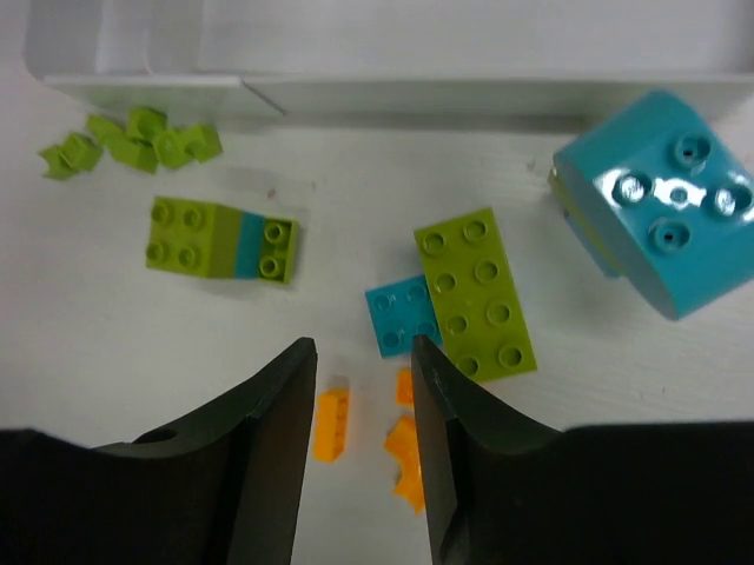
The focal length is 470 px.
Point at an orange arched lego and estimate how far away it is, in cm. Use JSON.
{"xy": [402, 444], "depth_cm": 21.9}
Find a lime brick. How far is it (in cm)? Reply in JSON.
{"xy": [469, 281], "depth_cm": 17.5}
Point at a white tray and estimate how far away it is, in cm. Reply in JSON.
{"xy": [580, 58], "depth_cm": 19.7}
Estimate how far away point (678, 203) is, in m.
0.120
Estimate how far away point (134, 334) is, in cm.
26.9
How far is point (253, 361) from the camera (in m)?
0.246
